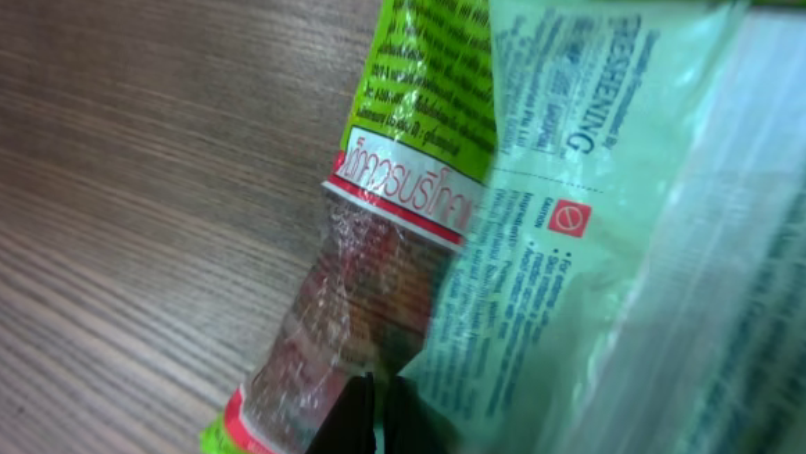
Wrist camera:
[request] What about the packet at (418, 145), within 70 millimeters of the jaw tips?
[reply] yep
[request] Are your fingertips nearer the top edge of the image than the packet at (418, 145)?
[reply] nope
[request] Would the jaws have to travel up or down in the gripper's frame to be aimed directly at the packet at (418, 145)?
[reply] up
